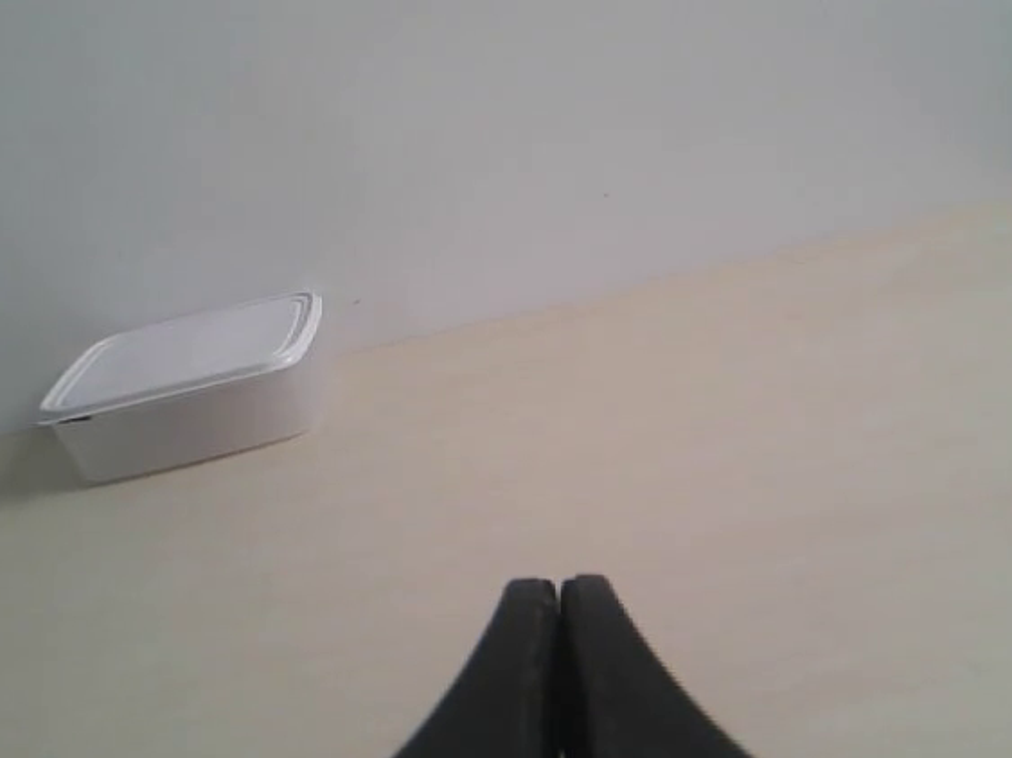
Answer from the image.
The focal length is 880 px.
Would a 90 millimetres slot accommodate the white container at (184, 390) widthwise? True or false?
False
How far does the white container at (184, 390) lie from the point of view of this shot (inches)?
23
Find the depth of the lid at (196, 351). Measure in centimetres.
63
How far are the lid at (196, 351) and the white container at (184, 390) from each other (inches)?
2
